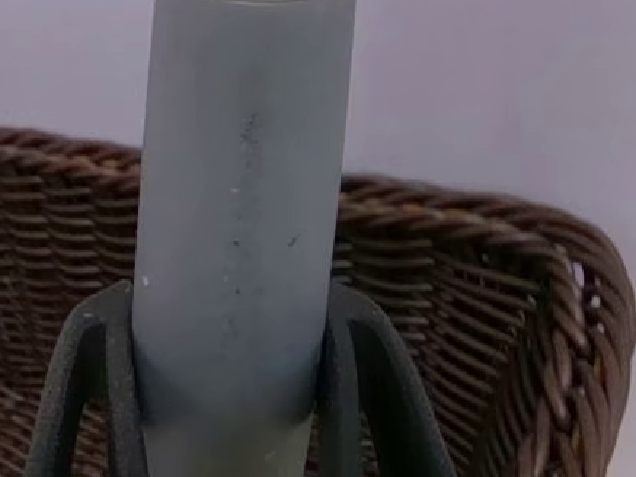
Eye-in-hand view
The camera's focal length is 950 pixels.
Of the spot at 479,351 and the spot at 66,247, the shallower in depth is the spot at 479,351.
